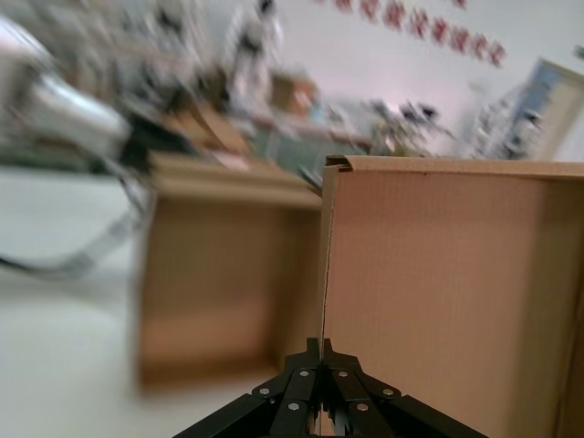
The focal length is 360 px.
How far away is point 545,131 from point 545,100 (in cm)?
44.3

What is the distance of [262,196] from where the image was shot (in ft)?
1.194

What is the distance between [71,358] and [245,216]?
0.271 metres

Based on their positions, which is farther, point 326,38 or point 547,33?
point 547,33

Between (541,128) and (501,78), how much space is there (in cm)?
97.8

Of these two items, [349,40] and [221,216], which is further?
[349,40]

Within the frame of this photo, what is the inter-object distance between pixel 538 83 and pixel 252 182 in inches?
229.14

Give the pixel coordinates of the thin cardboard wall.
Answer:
(437, 292)

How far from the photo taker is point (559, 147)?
5.228 meters

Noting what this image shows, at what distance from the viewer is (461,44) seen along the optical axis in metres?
4.473

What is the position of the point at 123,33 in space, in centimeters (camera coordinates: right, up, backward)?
(-141.9, 156.7, -294.8)

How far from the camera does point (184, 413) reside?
39.0 centimetres

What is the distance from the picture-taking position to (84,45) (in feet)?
8.958

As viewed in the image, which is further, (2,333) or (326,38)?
(326,38)

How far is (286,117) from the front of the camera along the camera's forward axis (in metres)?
2.800

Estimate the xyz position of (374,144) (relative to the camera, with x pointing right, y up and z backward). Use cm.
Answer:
(93.7, 89.1, -415.7)

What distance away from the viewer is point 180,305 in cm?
39.1

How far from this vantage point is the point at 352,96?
4379mm
